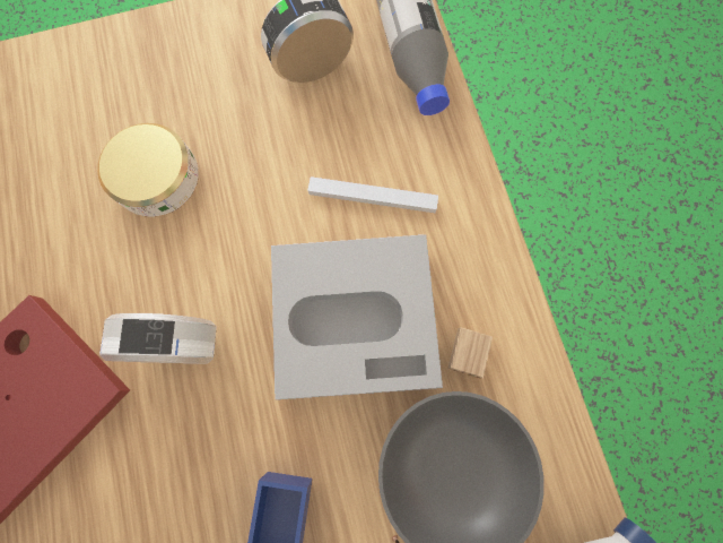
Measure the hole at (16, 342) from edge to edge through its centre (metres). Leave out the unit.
0.02
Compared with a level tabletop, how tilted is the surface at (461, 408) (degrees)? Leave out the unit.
48
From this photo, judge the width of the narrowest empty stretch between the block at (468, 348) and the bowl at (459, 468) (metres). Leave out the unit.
0.02
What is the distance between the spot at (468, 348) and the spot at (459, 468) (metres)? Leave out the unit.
0.10
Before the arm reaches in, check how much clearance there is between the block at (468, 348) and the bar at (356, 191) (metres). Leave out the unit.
0.11
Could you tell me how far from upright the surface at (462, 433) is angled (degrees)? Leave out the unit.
87
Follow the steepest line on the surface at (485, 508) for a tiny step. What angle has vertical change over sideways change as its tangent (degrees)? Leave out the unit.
34
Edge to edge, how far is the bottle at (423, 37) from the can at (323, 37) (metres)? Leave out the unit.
0.04
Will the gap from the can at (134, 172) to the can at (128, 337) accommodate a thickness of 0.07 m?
yes
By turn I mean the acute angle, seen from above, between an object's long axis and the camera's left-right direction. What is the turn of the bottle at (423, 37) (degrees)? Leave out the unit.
77
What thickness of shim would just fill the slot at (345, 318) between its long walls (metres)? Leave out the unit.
0.04
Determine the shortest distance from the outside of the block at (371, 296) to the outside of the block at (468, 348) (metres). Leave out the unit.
0.01
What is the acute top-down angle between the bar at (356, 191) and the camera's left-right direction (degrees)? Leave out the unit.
9
